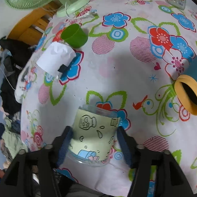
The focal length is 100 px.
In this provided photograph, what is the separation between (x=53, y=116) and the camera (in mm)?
210

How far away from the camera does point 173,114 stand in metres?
0.12

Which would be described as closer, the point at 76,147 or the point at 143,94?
the point at 76,147

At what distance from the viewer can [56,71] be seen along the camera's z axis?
0.17 meters

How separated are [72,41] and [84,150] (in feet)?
0.69

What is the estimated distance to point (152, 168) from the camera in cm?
11.7

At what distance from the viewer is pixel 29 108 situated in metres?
0.26

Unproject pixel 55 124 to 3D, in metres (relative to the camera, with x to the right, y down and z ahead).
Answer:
(-0.103, 0.063, 0.205)

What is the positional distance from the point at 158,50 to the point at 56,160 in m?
0.23

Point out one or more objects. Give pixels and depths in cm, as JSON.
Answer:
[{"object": "pale yellow-green cartoon cup", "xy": [93, 137], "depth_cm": 10.3}]

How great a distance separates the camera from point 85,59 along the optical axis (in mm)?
195

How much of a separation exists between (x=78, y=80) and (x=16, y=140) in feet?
4.02

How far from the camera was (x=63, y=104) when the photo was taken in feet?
0.67

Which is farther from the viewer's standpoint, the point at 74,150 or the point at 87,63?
the point at 87,63

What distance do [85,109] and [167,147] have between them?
156mm

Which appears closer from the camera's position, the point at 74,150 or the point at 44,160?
the point at 44,160

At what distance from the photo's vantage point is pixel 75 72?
7.91 inches

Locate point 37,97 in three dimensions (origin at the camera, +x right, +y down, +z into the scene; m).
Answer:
(-0.180, -0.006, 0.243)
